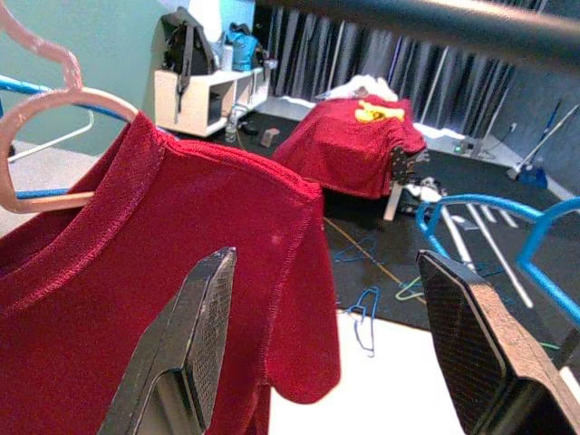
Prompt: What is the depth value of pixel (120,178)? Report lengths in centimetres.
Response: 16.2 cm

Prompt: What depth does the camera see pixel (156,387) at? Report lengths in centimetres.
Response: 6.4 cm

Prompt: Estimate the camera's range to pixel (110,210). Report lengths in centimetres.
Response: 16.4 cm

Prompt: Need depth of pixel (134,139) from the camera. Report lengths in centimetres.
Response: 16.1 cm

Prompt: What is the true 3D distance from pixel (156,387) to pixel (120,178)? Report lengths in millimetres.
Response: 121 mm

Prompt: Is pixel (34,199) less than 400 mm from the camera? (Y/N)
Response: Y

